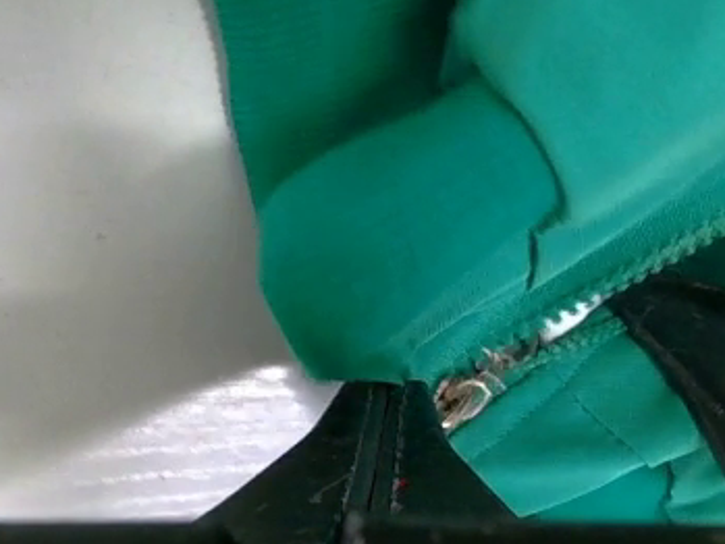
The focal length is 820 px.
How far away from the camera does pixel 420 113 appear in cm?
12.8

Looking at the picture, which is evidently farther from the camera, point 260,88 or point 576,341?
point 576,341

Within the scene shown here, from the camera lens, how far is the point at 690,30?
117 mm

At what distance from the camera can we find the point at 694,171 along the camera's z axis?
0.461ft

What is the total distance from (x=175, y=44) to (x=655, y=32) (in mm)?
69

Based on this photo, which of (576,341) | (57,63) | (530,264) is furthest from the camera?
(576,341)

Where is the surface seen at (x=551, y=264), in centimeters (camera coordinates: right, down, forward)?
(3.2, -0.1, 13.7)

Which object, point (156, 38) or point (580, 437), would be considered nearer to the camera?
point (156, 38)

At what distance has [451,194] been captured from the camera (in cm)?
12.2

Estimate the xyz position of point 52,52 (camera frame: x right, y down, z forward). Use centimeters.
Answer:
(-4.1, -2.9, 11.2)

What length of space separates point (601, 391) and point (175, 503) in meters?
0.089

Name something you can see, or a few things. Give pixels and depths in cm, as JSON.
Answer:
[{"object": "silver slider", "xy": [468, 399], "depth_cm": 16.2}]

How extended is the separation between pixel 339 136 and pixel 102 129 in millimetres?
36

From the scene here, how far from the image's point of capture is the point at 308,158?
0.438ft

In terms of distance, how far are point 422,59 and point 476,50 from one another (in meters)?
0.014

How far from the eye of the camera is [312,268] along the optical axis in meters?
0.127

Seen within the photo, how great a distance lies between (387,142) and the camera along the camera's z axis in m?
0.126

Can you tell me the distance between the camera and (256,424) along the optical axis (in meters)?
0.152
